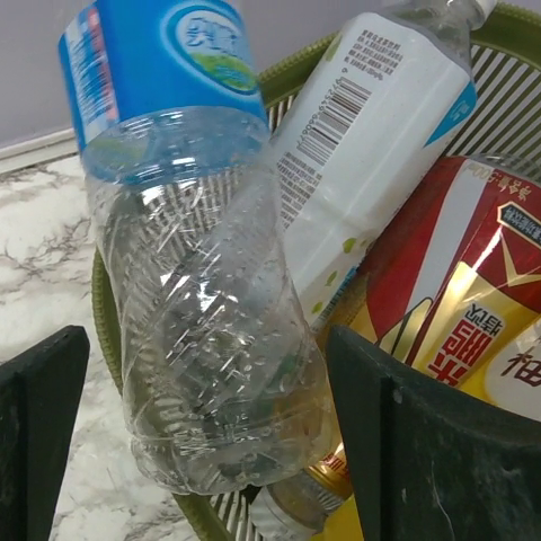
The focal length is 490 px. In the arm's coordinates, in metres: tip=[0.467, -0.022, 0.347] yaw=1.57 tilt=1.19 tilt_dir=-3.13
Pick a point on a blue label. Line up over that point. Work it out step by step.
Blue label: pixel (154, 55)
Spot straight below the gripper: (204, 334)
Gap right in the image ≈ -0.013 m
Gap up in the image ≈ 0.075 m
Image right, in the arm's axes = (cos(yaw), sin(yaw)) = (cos(1.57), sin(1.57)) = (0.001, 1.000)
Image up, in the arm's axes = (-sin(yaw), cos(yaw)) = (-1.000, 0.001)
Move = gap right × image right + gap up × image up = -0.013 × (0.001, 1.000) + 0.075 × (-1.000, 0.001) = (-0.075, -0.013) m
Target = tip + move = (0.467, -0.022) + (-0.075, -0.013) = (0.392, -0.035) m
Length of the move = √((-0.075)² + (-0.013)²) = 0.076 m
Already lined up (within 0.02 m)? 0.076 ≥ 0.02, so no
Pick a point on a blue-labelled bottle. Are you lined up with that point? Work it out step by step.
Blue-labelled bottle: pixel (224, 371)
Spot straight below the gripper: (204, 334)
Gap right in the image ≈ 0.006 m
Gap up in the image ≈ -0.011 m
Image right, in the arm's axes = (cos(yaw), sin(yaw)) = (cos(1.57), sin(1.57)) = (0.001, 1.000)
Image up, in the arm's axes = (-sin(yaw), cos(yaw)) = (-1.000, 0.001)
Move = gap right × image right + gap up × image up = 0.006 × (0.001, 1.000) + (-0.011) × (-1.000, 0.001) = (0.011, 0.006) m
Target = tip + move = (0.467, -0.022) + (0.011, 0.006) = (0.478, -0.016) m
Length of the move = √(0.011² + 0.006²) = 0.013 m
Lined up (within 0.02 m)? 0.013 < 0.02, so yes
